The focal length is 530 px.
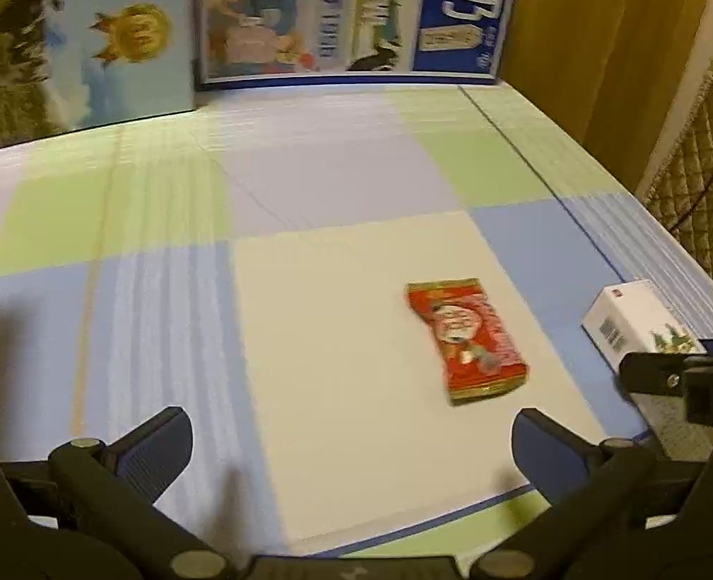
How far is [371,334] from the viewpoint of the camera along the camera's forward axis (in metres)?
0.247

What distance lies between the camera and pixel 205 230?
0.945 feet

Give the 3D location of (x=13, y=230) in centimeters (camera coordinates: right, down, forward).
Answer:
(-20.9, -3.6, 27.2)

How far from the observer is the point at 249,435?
20.4 cm

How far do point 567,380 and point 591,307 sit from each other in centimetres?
5.8

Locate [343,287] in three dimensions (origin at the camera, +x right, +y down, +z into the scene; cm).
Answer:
(-0.7, -0.1, 26.6)

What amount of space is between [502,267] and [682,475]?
0.718 feet

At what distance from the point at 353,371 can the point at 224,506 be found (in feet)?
0.271

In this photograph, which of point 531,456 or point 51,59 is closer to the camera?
point 531,456

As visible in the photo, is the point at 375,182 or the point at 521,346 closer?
the point at 521,346

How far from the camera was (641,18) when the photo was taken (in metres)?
0.602

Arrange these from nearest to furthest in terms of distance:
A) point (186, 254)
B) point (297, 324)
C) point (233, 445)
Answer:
point (233, 445)
point (297, 324)
point (186, 254)

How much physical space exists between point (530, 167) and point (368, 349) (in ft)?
0.708

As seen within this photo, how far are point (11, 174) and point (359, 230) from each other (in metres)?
0.252

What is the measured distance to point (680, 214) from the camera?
69.5 centimetres

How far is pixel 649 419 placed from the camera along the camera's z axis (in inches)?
8.49

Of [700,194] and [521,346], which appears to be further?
[700,194]

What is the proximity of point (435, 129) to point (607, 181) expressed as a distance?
14.2 cm

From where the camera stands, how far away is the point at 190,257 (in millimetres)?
271

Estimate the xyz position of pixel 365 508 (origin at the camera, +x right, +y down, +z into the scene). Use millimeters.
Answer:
(4, 82, 187)

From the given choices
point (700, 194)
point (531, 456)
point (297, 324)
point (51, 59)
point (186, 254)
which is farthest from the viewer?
point (700, 194)

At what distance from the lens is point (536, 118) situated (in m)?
0.437

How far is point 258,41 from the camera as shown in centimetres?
39.3
